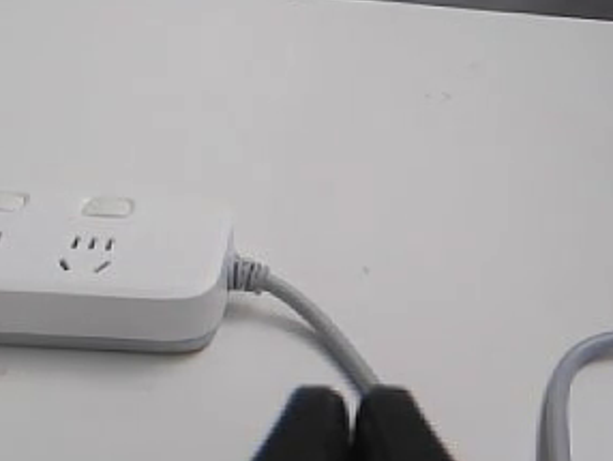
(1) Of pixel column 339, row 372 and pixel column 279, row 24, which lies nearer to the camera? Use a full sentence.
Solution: Of pixel column 339, row 372 and pixel column 279, row 24, the lower depth value goes to pixel column 339, row 372.
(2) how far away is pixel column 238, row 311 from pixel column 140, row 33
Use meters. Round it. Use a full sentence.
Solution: Measured in 3D, the distance from pixel column 140, row 33 to pixel column 238, row 311 is 0.27 m.
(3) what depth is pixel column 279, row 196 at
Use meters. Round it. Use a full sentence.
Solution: The distance from the camera to pixel column 279, row 196 is 0.49 m.
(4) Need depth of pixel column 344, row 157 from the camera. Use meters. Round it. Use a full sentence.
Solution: From where the picture was taken, pixel column 344, row 157 is about 0.52 m away.
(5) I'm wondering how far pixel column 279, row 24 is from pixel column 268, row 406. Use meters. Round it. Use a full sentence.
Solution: A straight line from pixel column 268, row 406 to pixel column 279, row 24 would be 0.33 m long.
